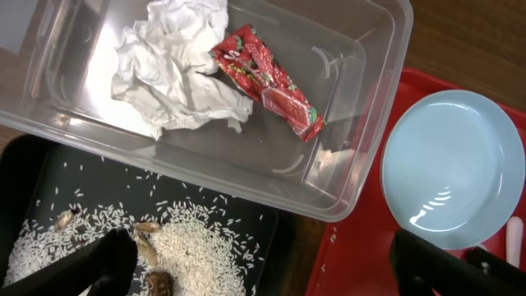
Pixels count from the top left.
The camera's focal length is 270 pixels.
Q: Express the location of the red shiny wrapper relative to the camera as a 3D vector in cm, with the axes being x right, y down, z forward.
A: 0.4, -7.3, 27.6
